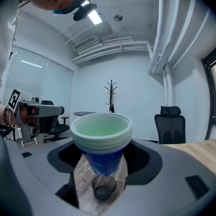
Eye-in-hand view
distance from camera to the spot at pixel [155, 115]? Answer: About 78.7 cm.
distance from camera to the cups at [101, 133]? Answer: About 11.1 cm.
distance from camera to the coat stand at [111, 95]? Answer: About 174.6 cm.
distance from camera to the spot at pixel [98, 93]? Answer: About 210.2 cm.
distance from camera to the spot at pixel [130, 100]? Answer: About 173.8 cm.
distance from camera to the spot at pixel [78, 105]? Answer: About 242.6 cm.
